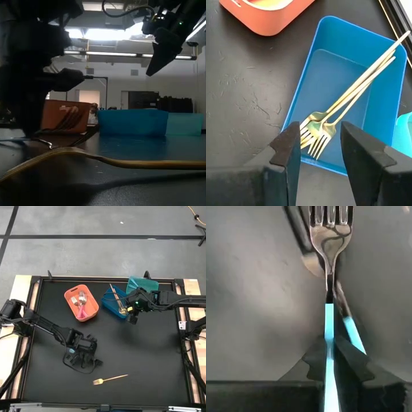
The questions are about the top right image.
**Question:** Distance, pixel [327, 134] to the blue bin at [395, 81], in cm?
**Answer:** 11.6

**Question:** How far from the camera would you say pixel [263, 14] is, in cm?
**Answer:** 22.4

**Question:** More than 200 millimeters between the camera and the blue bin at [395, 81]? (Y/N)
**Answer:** Y

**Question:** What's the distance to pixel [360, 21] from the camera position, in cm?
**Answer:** 34.3

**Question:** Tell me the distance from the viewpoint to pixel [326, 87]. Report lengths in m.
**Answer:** 0.294

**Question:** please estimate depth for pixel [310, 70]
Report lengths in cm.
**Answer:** 29.6

